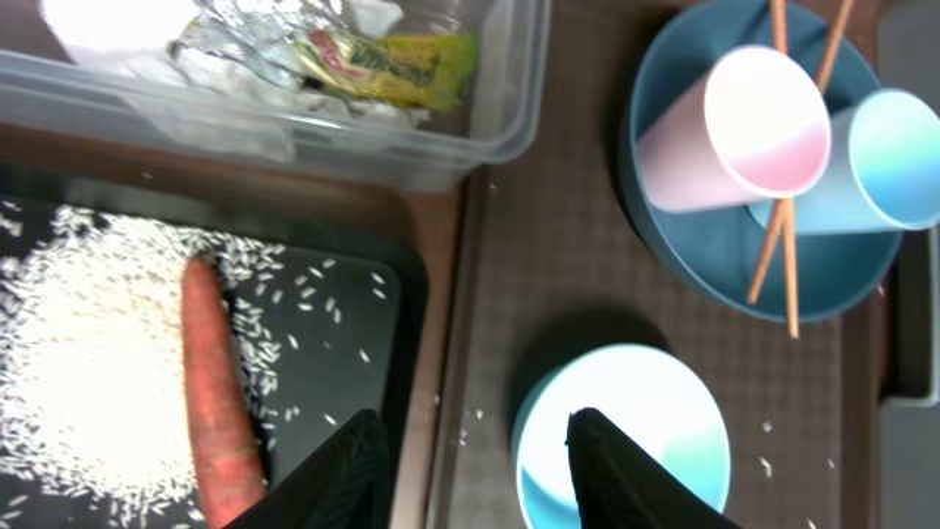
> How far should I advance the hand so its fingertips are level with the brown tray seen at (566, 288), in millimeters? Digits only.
186
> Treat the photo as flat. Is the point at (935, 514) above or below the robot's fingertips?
Below.
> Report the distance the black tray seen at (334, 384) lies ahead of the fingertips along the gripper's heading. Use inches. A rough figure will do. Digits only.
5
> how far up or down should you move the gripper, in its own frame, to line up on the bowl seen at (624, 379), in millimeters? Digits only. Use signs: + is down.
108
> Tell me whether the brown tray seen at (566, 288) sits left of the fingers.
No.
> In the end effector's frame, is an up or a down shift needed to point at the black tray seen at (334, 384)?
down
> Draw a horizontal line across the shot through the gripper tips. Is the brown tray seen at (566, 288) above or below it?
Above.
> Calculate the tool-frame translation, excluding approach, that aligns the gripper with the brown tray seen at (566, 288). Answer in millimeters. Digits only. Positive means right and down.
(57, 69)
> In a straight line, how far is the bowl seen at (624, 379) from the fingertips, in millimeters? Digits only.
202
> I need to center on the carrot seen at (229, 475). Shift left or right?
left
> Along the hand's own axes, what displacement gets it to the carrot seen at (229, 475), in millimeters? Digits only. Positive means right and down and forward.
(-110, 107, 79)
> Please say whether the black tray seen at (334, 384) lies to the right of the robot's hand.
No.
